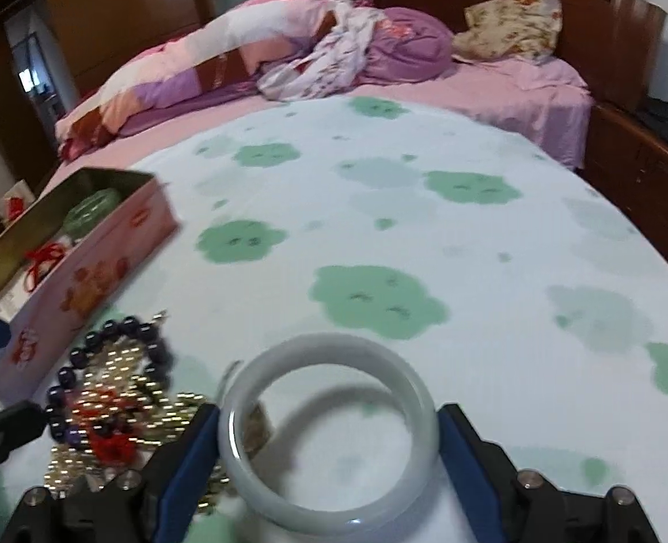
Input: Checking: how far is the spot at <338, 200> from my camera right now?
A. 11.4 centimetres
B. 24.0 centimetres
C. 50.2 centimetres
Output: B
Input: Checking: how far is the spot at <482, 287> from my camera right now?
A. 16.9 centimetres
B. 24.8 centimetres
Output: A
Input: Checking: how far is the spot at <92, 175> from my camera right now?
A. 27.9 centimetres
B. 58.0 centimetres
Output: A
Input: Checking: how far is the spot at <506, 309> from my camera right now?
A. 32.2 centimetres
B. 7.6 centimetres
C. 15.7 centimetres
D. 3.7 centimetres
Output: C
Input: Checking: how far is the spot at <166, 118> from my camera right now?
A. 158.1 centimetres
B. 98.4 centimetres
C. 38.1 centimetres
D. 61.2 centimetres
Output: B
Input: Checking: how far is the spot at <183, 365> from my camera right now?
A. 16.1 centimetres
B. 8.6 centimetres
Output: A
Input: how far away is the spot at <248, 247> from the camera in this shot
A. 99.4 centimetres
B. 10.3 centimetres
C. 46.7 centimetres
D. 21.9 centimetres
Output: D
